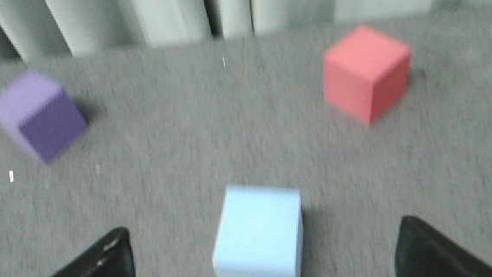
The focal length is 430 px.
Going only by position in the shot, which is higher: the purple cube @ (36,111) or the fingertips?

the purple cube @ (36,111)

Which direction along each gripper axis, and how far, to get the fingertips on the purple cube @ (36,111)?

left: 9.0 in / down: 2.2 in / forward: 12.3 in

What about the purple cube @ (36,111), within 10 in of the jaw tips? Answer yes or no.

no

